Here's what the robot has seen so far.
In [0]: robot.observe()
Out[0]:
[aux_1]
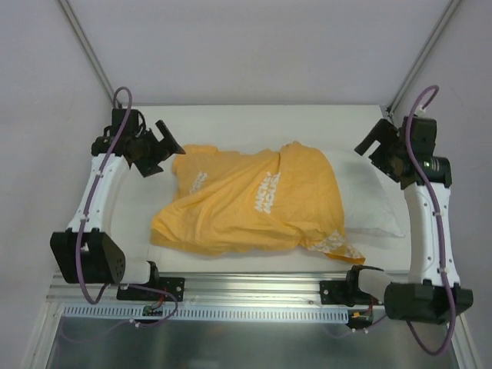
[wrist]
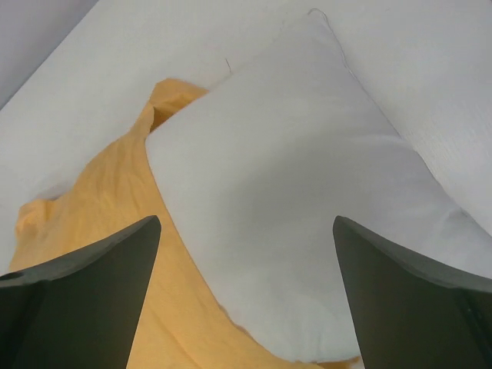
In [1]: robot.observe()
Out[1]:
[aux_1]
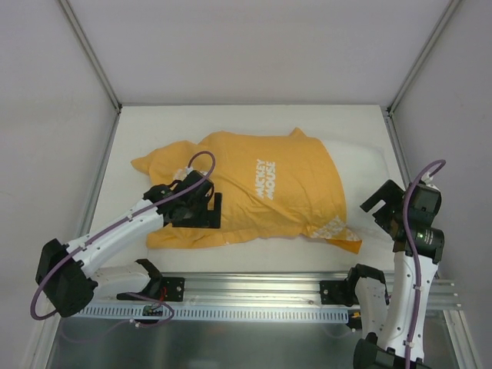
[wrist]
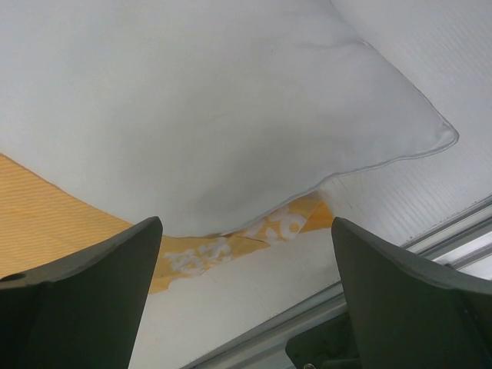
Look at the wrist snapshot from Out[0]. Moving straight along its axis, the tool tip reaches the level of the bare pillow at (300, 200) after 66 millimetres.
